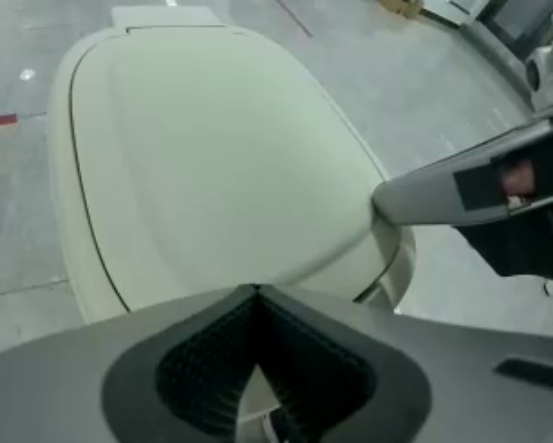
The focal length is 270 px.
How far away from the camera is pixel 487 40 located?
2.869 meters

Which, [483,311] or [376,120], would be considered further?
[376,120]

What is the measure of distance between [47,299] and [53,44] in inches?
28.25

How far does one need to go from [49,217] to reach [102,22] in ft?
2.287

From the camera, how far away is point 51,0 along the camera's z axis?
0.582 metres

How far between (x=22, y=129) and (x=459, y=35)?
454.1 centimetres

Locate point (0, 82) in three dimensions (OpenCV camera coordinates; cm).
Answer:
(-71.1, -31.9, 43.8)

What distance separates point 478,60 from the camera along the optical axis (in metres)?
2.461

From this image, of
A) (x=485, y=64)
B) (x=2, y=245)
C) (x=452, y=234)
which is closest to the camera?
(x=2, y=245)

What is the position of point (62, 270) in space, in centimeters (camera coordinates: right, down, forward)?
(-36.9, 10.3, 40.8)

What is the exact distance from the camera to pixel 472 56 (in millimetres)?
2410

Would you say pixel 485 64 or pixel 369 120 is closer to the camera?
pixel 369 120

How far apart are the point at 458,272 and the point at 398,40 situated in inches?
61.46

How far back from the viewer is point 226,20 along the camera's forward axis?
872mm

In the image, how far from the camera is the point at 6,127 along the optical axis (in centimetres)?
42.1

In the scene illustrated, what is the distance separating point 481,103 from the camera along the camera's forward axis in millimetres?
1657

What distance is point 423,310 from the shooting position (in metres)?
0.689
